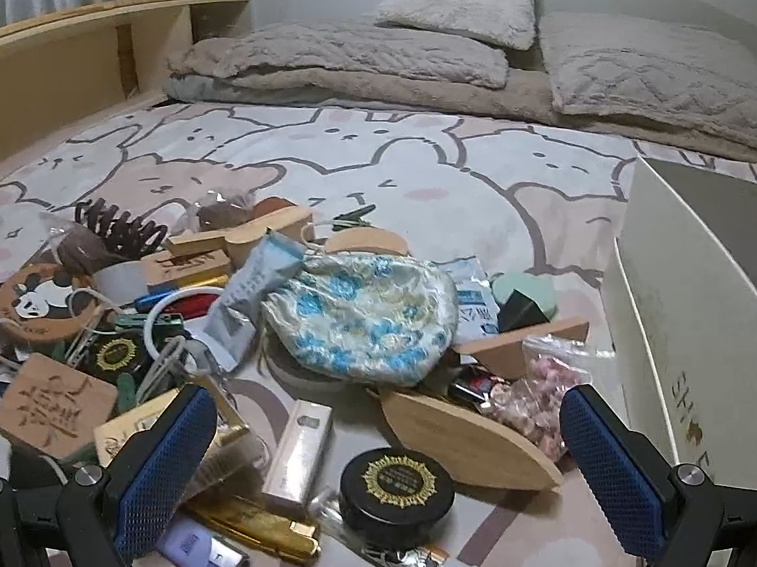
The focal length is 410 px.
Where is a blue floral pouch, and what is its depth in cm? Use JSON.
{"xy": [367, 319], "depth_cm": 21.7}
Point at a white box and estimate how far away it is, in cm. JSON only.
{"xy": [716, 345], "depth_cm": 12.1}
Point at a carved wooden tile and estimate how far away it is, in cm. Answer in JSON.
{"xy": [56, 406], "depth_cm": 16.9}
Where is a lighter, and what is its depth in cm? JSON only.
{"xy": [203, 550], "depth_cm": 13.1}
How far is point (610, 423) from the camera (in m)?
0.09
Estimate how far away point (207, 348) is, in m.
0.22
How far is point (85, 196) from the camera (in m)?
0.46
